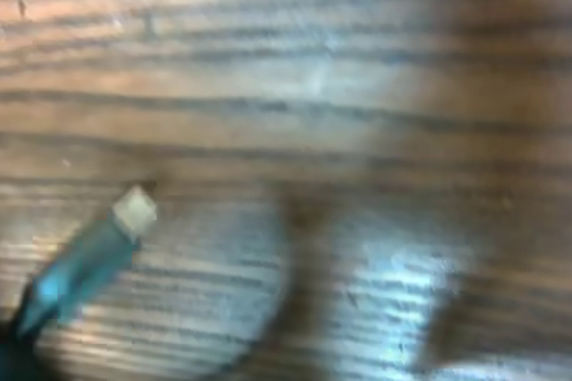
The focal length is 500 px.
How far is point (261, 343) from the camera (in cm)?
11.7
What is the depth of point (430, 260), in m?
0.095
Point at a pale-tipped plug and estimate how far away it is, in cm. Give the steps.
Pixel: (95, 262)
Edge pixels: (64, 245), (101, 287)
Apparent size = √((101 - 64)² + (287 - 245)²) = 56 px
Real size ≈ 1.4 cm
Depth = focal length · real size / apparent size = 500 · 1.4 / 56 = 12.5 cm
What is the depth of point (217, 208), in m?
0.105
